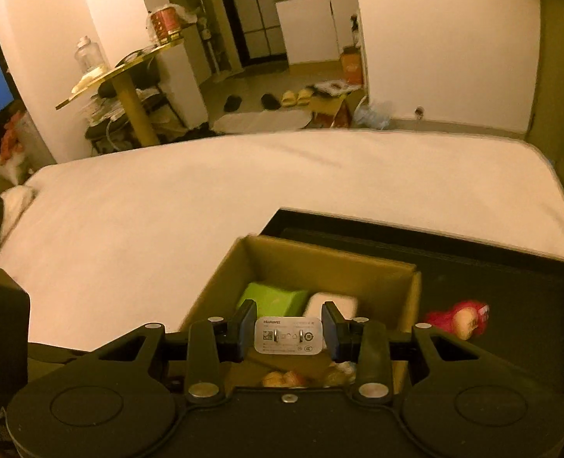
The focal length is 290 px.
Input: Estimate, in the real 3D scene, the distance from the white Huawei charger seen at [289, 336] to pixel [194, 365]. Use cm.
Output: Approx. 6.2 cm
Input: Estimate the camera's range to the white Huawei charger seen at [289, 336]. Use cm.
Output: Approx. 11.9 cm
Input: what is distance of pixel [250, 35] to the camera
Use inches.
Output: Approx. 106.9 in
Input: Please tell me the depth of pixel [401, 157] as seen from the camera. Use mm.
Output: Approx. 465 mm
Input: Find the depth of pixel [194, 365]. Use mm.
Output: Approx. 64 mm
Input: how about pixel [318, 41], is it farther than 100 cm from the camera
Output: Yes
